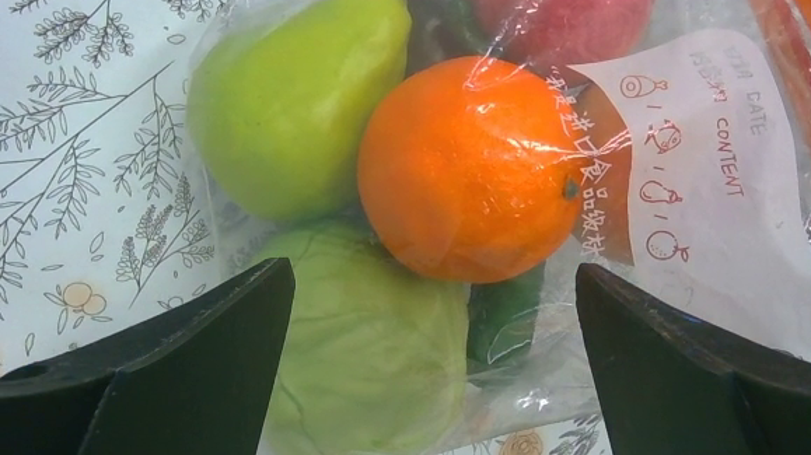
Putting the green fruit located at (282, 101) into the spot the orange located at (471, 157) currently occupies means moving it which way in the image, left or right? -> right
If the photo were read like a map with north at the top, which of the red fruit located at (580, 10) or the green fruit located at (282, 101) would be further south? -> the green fruit
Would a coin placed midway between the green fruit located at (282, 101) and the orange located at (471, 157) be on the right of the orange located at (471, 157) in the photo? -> no
